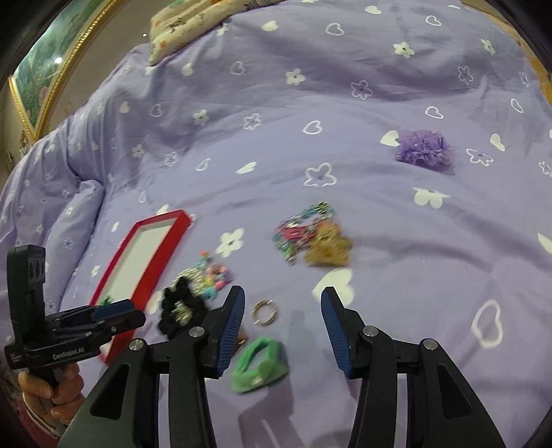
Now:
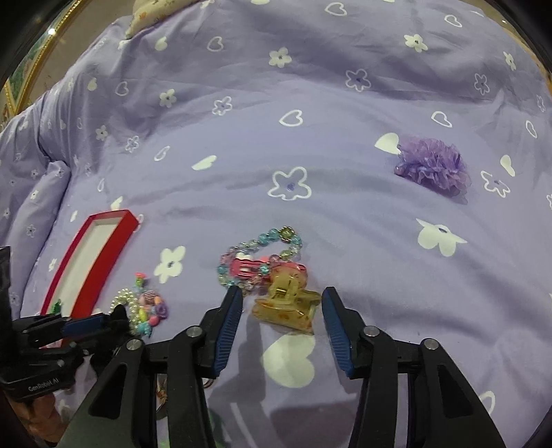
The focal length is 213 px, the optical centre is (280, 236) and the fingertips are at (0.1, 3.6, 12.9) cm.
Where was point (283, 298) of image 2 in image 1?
[326, 244]
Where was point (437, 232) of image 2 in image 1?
[428, 193]
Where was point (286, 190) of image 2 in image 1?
[317, 180]
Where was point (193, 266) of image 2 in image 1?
[251, 240]
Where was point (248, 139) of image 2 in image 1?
[280, 147]
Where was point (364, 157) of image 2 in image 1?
[372, 151]
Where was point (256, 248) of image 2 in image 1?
[301, 219]
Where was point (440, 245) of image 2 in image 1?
[430, 201]
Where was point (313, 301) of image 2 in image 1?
[346, 246]
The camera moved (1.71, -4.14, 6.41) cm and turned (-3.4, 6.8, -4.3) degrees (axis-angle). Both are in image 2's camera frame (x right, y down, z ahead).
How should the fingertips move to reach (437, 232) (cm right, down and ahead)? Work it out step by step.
Match in image 1: (428, 193)
Lens distortion: too large to triangulate
Estimated depth ~ 12.7 cm
Right of the camera ~ 11.8 cm
Down from the camera ~ -0.3 cm
Offset = (right, down, depth) - fingertips = (11.8, -0.3, 12.7) - (0.1, 3.6, 12.9) = (11.7, -3.9, -0.2) cm
Between the fingers? no
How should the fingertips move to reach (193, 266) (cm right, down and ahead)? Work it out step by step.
Match in image 1: (251, 240)
Lens distortion: small
Corrected for the turn = (251, 240) rotated by (3.4, -6.8, 4.3) degrees = (225, 224)
Parallax in y = 224 - 266 = -42 px
Pixels from centre = 224 - 236 = -12 px
Depth = (focal length * move down - pixels from centre * move ahead) / parallax = (213 * (-4.14) - (-12) * 6.41) / (-42) = (-881.82 - (-76.92)) / (-42) = -804.9 / (-42) = 19.2 cm
Right of the camera ~ -8.4 cm
Down from the camera ~ 2.9 cm
Offset = (right, down, depth) - fingertips = (-8.4, 2.9, 19.2) - (0.1, 3.6, 12.9) = (-8.5, -0.7, 6.3) cm
Between the fingers? no
